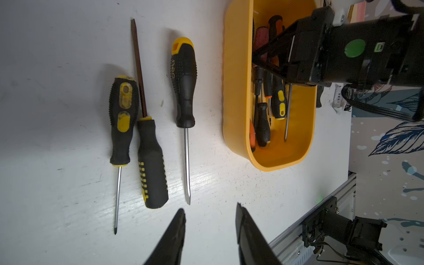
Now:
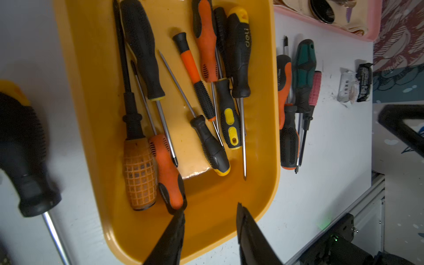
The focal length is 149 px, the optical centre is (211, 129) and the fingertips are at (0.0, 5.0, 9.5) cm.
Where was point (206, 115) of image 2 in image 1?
[266, 94]
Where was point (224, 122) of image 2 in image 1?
[277, 99]
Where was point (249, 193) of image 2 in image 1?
[289, 148]
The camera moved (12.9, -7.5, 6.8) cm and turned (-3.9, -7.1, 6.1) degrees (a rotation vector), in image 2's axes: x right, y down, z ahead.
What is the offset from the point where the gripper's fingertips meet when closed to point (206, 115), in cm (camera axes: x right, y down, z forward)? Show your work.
In image 1: (266, 94)
Lens distortion: small
With the camera's turn undone = (266, 94) rotated by (3.9, 7.1, -6.1) degrees = (284, 74)
Shift in x = 284 - 206 = 78 px
Pixels from centre = 284 - 211 = 73 px
Depth = (focal length * move right - pixels from centre * move ahead) / shift = (149 * 12.9 - 73 * 6.8) / 78 = (1922.1 - 496.4) / 78 = 1425.7 / 78 = 18.3 cm
Right of the camera = (x - centre x) * depth / focal length = (206 - 211) * 18.3 / 149 = -0.6 cm
Down from the camera = (y - centre y) * depth / focal length = (115 - 129) * 18.3 / 149 = -1.7 cm
Offset = (right, down, depth) - fingertips = (-0.6, -1.7, 18.3) - (0.0, 5.0, 9.5) = (-0.6, -6.7, 8.8) cm
Is that point where the fingertips would close? no
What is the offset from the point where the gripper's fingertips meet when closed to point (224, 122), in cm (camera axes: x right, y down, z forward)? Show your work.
In image 1: (277, 99)
Lens distortion: small
With the camera's turn undone = (277, 99) rotated by (3.9, 7.1, -6.1) degrees = (297, 77)
Shift in x = 297 - 224 = 73 px
Pixels from centre = 297 - 211 = 86 px
Depth = (focal length * move right - pixels from centre * move ahead) / shift = (149 * 12.9 - 86 * 6.8) / 73 = (1922.1 - 584.8) / 73 = 1337.3 / 73 = 18.3 cm
Right of the camera = (x - centre x) * depth / focal length = (224 - 211) * 18.3 / 149 = 1.6 cm
Down from the camera = (y - centre y) * depth / focal length = (122 - 129) * 18.3 / 149 = -0.9 cm
Offset = (right, down, depth) - fingertips = (1.6, -0.9, 18.3) - (0.0, 5.0, 9.5) = (1.6, -5.9, 8.8) cm
Is that point where the fingertips would close? no
